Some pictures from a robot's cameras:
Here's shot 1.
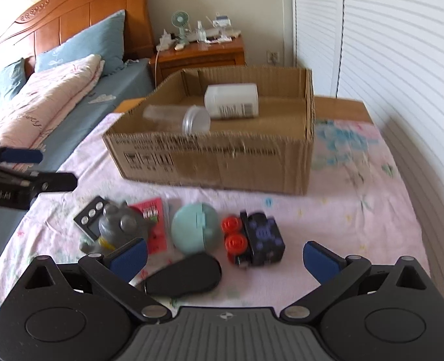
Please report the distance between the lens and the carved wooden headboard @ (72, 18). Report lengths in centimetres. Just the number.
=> 104.3
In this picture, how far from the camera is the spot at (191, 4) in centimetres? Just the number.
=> 116.7
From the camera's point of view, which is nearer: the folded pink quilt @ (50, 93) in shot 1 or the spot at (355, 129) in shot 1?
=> spot at (355, 129) in shot 1
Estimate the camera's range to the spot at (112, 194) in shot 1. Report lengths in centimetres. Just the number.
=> 31.3
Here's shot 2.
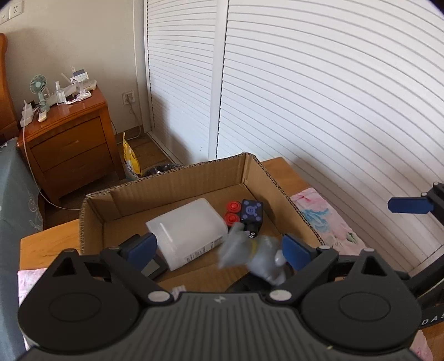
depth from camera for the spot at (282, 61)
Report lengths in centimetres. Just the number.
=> 39.9
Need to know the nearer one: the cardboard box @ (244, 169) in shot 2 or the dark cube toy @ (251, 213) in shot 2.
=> dark cube toy
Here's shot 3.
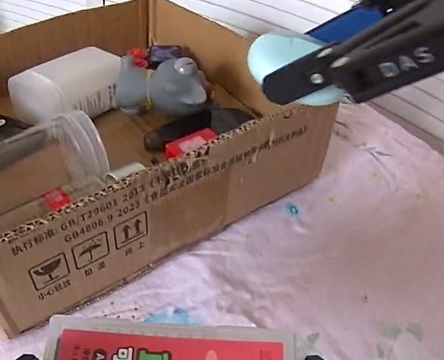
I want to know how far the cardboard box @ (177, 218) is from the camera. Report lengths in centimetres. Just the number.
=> 25.3
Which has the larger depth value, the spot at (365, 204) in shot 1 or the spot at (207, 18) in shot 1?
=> spot at (207, 18) in shot 1
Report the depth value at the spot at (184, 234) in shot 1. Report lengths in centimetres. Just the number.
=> 23.0
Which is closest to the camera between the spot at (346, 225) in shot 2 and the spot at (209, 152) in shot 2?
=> spot at (346, 225) in shot 2
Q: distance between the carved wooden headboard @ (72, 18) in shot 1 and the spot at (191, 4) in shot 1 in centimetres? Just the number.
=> 76.4
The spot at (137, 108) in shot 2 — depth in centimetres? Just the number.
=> 128.2
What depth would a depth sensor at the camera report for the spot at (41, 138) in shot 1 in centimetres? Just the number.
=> 67.6
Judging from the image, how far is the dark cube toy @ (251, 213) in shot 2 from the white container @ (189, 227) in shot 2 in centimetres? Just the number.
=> 8.5
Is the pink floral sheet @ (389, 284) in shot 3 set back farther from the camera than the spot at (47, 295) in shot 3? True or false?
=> True
